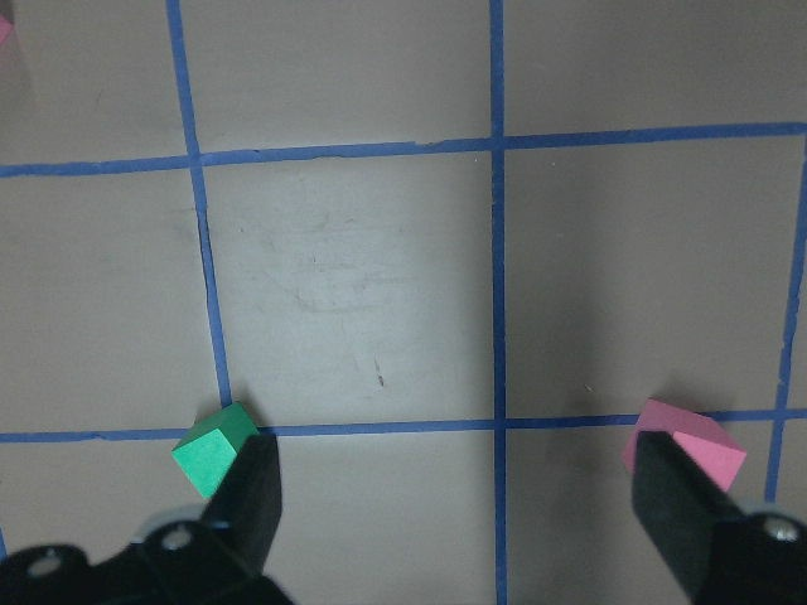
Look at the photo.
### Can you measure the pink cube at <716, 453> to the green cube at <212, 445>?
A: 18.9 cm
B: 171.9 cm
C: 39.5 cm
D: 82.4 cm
C

